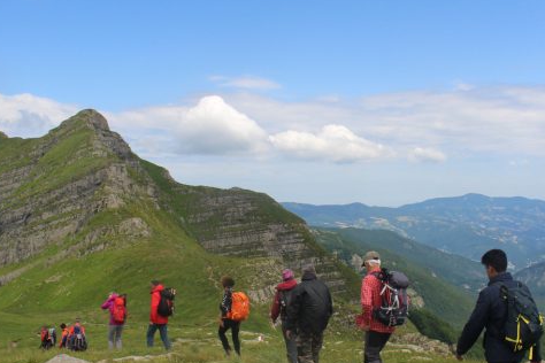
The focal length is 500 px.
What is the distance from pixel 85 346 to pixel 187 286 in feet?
138

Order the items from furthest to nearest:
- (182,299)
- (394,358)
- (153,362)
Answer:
(182,299) > (394,358) > (153,362)

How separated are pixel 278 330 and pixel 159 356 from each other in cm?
3764

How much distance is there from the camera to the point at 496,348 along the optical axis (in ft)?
30.0

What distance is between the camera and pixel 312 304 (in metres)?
13.9

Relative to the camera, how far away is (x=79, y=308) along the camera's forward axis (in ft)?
233

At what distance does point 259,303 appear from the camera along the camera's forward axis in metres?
74.0

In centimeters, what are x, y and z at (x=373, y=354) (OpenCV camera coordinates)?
(241, 418, 1157)

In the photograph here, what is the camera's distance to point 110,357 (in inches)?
827

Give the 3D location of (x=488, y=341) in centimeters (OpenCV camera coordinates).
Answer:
(417, 313, 925)

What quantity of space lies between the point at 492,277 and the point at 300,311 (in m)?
5.96

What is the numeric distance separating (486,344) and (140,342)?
28.7 meters

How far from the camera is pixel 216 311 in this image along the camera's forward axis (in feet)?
201

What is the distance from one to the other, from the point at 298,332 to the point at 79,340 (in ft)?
57.5

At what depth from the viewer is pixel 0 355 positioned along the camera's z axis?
83.0 feet

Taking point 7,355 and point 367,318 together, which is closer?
point 367,318

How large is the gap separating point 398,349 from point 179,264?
183 ft

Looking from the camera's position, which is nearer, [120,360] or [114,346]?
[120,360]

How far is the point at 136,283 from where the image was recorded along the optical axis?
245 ft

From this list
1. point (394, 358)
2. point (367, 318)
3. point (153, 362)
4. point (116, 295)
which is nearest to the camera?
point (367, 318)

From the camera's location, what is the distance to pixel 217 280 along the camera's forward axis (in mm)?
72283

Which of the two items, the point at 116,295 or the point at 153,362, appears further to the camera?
the point at 116,295

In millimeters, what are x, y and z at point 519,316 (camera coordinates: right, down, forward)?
(4585, 2537, 8902)
